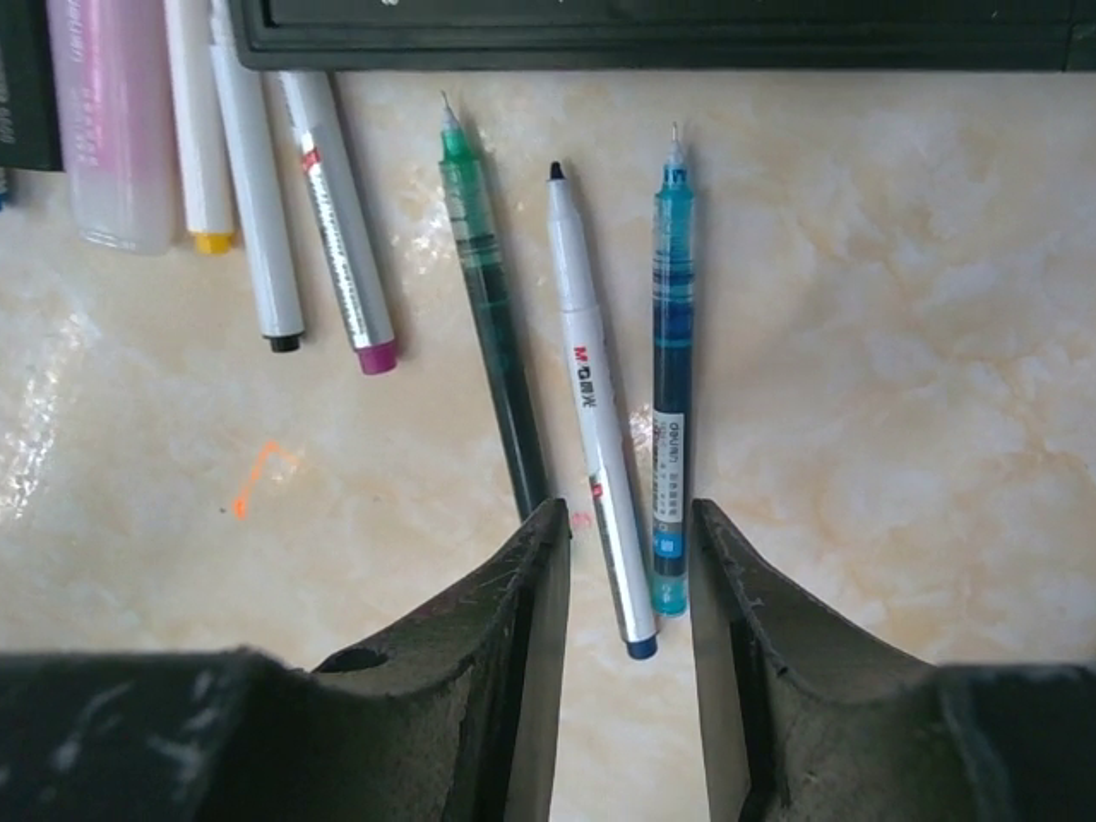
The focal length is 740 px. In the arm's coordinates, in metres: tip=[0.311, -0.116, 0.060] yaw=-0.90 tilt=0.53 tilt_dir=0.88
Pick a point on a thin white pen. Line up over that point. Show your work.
Thin white pen: pixel (208, 184)
Where the gripper would land: (651, 446)
Gap right in the picture ≈ -0.107 m
Gap up in the picture ≈ 0.062 m
Picture right, in the arm's axes = (cos(yaw), sin(yaw)) = (cos(-0.90), sin(-0.90)) = (0.622, -0.783)
Picture up, in the arm's axes = (-sin(yaw), cos(yaw)) = (0.783, 0.622)
Move = gap right * picture right + gap up * picture up = -0.107 * (0.622, -0.783) + 0.062 * (0.783, 0.622) = (-0.018, 0.122) m
Target = tip + move = (0.311, -0.116) + (-0.018, 0.122) = (0.293, 0.006) m
Distance to move = sqrt((-0.018)^2 + 0.122^2) = 0.123 m
Lined up before the move (within 0.02 m)? 0.123 >= 0.02, so no
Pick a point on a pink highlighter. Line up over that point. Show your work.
Pink highlighter: pixel (117, 43)
Where the gripper would land: (651, 446)
Gap right in the picture ≈ -0.119 m
Gap up in the picture ≈ 0.092 m
Picture right, in the arm's axes = (cos(yaw), sin(yaw)) = (cos(-0.90), sin(-0.90)) = (0.622, -0.783)
Picture up, in the arm's axes = (-sin(yaw), cos(yaw)) = (0.783, 0.622)
Move = gap right * picture right + gap up * picture up = -0.119 * (0.622, -0.783) + 0.092 * (0.783, 0.622) = (-0.002, 0.150) m
Target = tip + move = (0.311, -0.116) + (-0.002, 0.150) = (0.309, 0.034) m
Distance to move = sqrt((-0.002)^2 + 0.150^2) = 0.150 m
Lined up before the move (within 0.02 m)? 0.150 >= 0.02, so no
